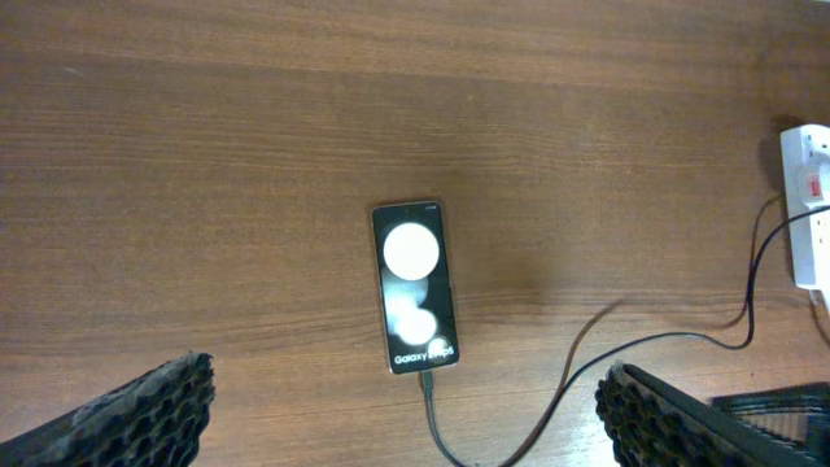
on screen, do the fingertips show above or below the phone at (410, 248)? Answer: Below
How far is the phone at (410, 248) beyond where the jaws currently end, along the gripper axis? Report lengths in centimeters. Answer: Around 30.2 cm
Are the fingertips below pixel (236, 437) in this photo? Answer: No
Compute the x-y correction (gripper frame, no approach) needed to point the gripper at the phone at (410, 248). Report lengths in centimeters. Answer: Left: 0.5 cm, then down: 12.6 cm
